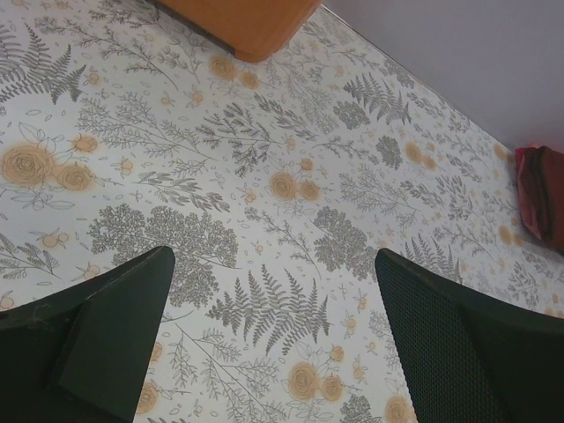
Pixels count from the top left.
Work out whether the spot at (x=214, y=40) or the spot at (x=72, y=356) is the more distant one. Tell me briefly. That's the spot at (x=214, y=40).
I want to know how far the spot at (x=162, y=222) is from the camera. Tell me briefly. Maybe 14.6 in.
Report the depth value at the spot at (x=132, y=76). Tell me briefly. I'd estimate 15.8 in.
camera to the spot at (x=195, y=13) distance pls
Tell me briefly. It's about 17.0 in away.
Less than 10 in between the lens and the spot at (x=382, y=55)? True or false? False
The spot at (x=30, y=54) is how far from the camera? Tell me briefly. Maybe 14.0 in.
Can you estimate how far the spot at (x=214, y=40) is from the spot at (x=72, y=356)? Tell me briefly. Best guess: 19.0 in.
